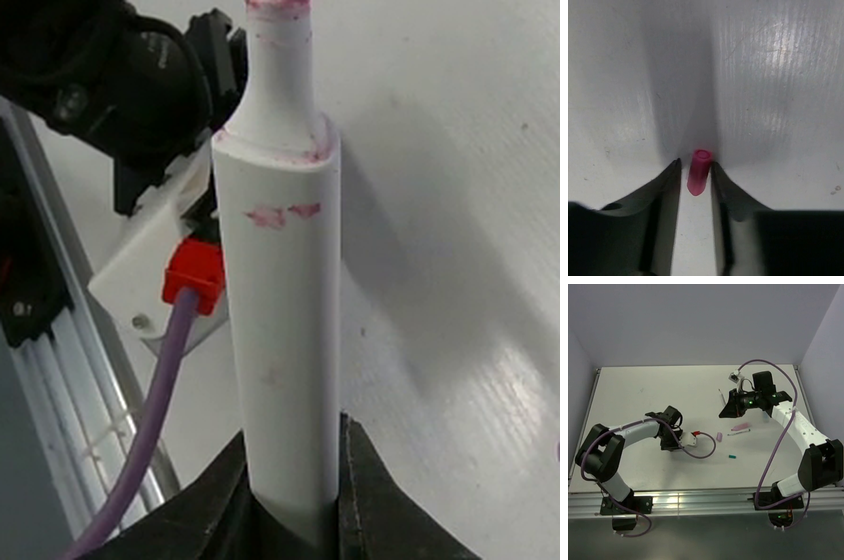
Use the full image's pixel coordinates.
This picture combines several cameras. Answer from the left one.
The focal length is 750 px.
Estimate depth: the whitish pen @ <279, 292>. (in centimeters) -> 8.0
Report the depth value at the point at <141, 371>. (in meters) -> 0.489
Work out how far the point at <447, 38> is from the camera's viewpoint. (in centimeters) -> 37.8
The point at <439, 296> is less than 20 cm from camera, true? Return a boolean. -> False
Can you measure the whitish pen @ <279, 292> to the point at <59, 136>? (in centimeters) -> 54.6
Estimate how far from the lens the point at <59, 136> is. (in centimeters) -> 58.8
